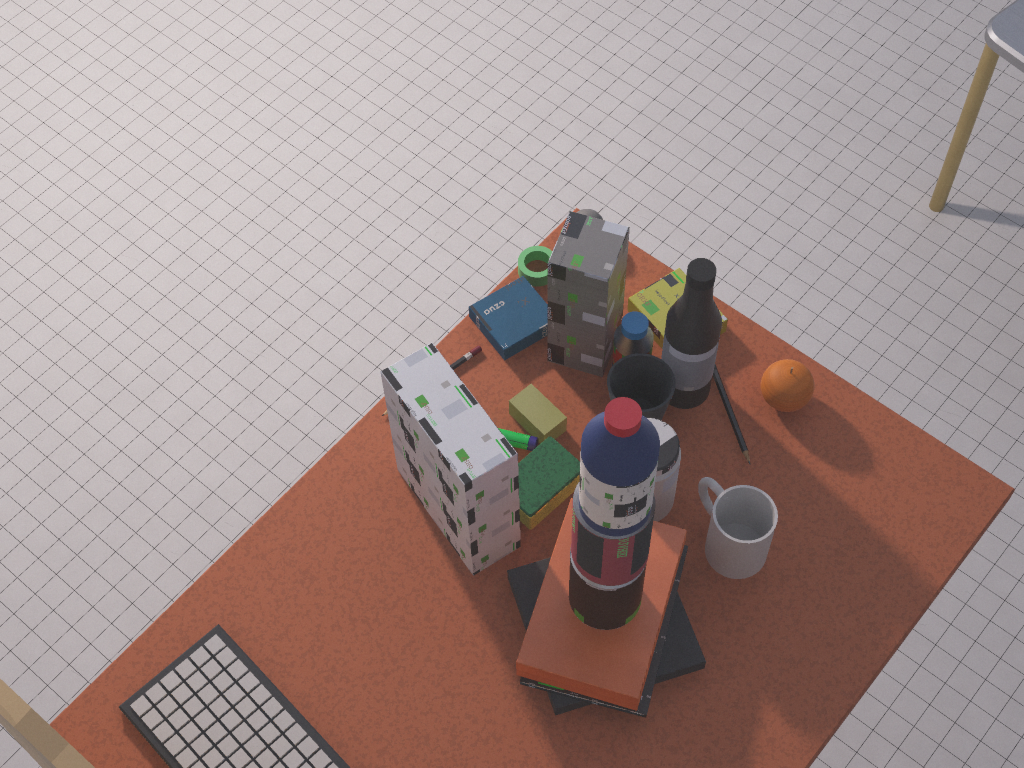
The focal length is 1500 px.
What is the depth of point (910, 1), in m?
3.116
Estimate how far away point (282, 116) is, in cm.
298.4
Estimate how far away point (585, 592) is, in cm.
144.6
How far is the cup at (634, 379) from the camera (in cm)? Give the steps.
Physical span ≈ 7.5 cm
Edges: (611, 369), (671, 396)
Span in the image = sqrt((671 - 611)^2 + (396 - 369)^2) = 66 px
Distance = focal length * physical span / span in the image = 1500 * 7.5 / 66 = 170.5 cm
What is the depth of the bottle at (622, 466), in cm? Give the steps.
Physical span ≈ 6.4 cm
Edges: (580, 464), (656, 468)
Span in the image = sqrt((656 - 580)^2 + (468 - 464)^2) = 76 px
Distance = focal length * physical span / span in the image = 1500 * 6.4 / 76 = 126.3 cm
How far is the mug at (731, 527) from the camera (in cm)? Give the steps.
Physical span ≈ 10.0 cm
Edges: (722, 574), (741, 485)
Span in the image = sqrt((741 - 722)^2 + (574 - 485)^2) = 91 px
Distance = focal length * physical span / span in the image = 1500 * 10.0 / 91 = 164.8 cm
